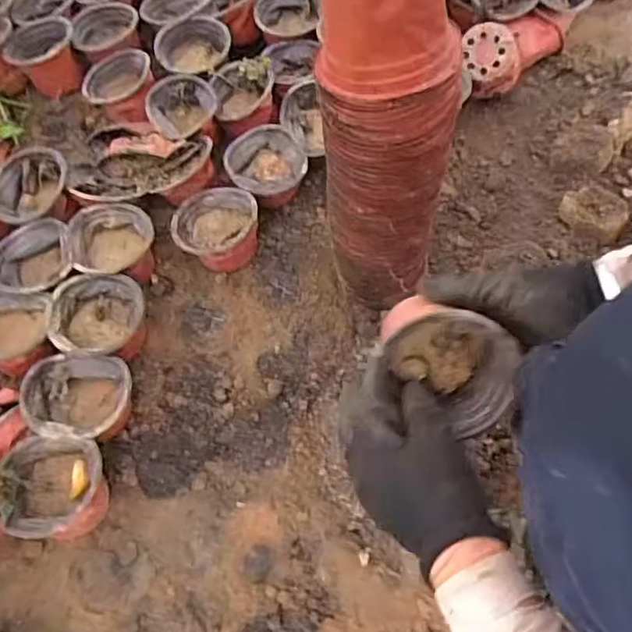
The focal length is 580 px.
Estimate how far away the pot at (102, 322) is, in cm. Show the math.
Edge pixels: (49, 316), (145, 316)
Actual size ≈ 10.6 cm
Size in the image = 145 − 49 = 96 px
Distance from the camera = focal length × actual size / size in the image = 580 × 10.6 / 96 = 64.0 cm
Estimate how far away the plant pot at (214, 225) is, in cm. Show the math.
Edge pixels: (170, 229), (258, 229)
Actual size ≈ 10.5 cm
Size in the image = 258 − 170 = 88 px
Distance from the camera = focal length × actual size / size in the image = 580 × 10.5 / 88 = 69.2 cm
